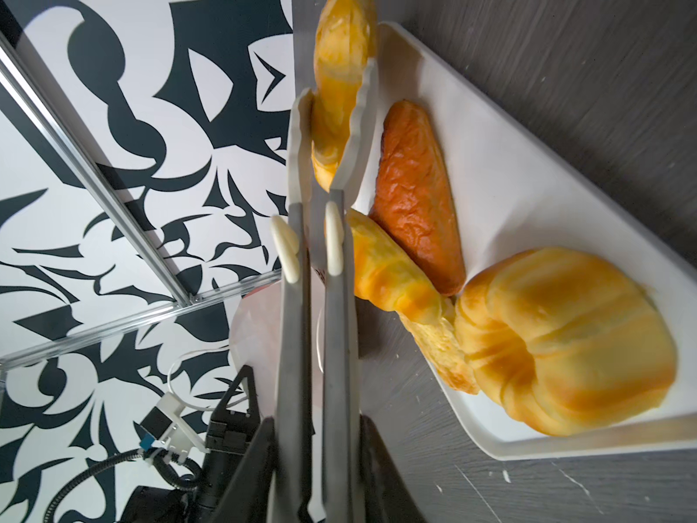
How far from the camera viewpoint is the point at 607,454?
7.15 inches

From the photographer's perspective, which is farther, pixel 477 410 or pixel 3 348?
pixel 3 348

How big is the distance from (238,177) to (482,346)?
0.63 meters

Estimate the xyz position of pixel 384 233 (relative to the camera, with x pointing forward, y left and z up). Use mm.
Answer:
(236, -26, 20)

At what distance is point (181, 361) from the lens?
32.52 inches

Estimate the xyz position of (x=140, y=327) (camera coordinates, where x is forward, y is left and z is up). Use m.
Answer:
(0.859, 0.662, -0.194)

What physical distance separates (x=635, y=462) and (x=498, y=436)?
0.348 feet

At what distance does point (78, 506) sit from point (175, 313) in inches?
18.85

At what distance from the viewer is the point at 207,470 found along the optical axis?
1.127 feet

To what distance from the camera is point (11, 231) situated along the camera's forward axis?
20.15 inches

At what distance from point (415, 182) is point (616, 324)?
5.18 inches

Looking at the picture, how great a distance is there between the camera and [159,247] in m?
0.71

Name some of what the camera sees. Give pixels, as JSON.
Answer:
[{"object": "croissant", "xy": [335, 90]}]

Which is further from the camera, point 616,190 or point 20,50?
point 20,50

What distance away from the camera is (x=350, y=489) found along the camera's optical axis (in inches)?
2.48

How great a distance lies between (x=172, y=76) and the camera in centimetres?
46.7

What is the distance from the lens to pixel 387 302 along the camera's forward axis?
22.5 cm

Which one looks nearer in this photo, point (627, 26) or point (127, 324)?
point (627, 26)
